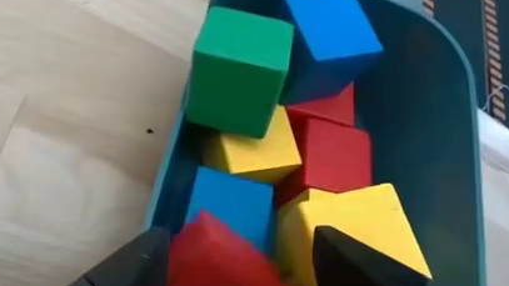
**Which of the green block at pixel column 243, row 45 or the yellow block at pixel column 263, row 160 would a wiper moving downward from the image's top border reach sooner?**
the green block

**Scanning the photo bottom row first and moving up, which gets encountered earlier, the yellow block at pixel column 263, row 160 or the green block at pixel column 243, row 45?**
the yellow block

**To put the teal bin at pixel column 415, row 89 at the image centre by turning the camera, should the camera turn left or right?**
right

